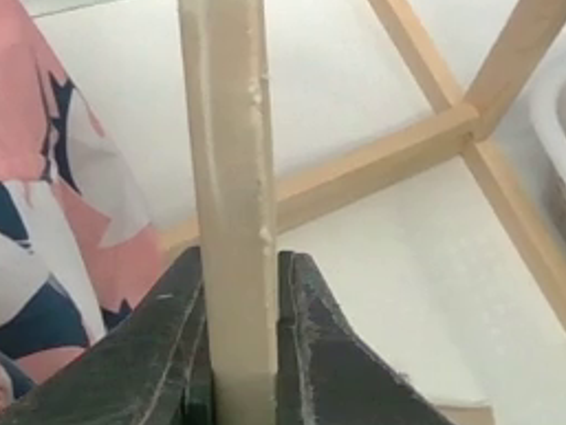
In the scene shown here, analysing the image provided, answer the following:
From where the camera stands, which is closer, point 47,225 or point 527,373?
point 47,225

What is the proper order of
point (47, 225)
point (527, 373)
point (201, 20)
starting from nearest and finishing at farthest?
1. point (201, 20)
2. point (47, 225)
3. point (527, 373)

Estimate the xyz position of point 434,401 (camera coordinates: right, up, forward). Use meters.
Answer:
(0.083, -0.103, 0.528)

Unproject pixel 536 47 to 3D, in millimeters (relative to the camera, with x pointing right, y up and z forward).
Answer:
(128, 84, 479)

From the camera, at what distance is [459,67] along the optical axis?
618mm

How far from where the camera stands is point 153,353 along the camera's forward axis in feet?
0.323

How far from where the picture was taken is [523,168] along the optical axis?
1.921ft

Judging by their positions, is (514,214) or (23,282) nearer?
(23,282)

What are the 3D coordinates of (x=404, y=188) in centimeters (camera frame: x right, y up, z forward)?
(7.4, 1.5, 58.1)

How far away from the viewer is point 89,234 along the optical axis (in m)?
0.492

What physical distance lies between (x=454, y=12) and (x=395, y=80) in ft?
0.231

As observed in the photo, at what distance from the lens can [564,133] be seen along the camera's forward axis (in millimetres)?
529

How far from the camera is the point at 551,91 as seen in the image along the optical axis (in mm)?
494

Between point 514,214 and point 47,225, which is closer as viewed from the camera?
point 47,225

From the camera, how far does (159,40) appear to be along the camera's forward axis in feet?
1.972

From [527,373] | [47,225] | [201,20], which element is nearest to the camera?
[201,20]

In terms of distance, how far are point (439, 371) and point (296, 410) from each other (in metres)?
0.469

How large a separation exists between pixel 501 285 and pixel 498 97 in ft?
0.367

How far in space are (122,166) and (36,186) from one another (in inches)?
7.75

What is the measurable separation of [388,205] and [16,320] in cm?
37.4

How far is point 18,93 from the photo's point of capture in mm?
324

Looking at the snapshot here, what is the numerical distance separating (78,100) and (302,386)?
1.339ft

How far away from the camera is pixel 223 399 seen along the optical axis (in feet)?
0.324
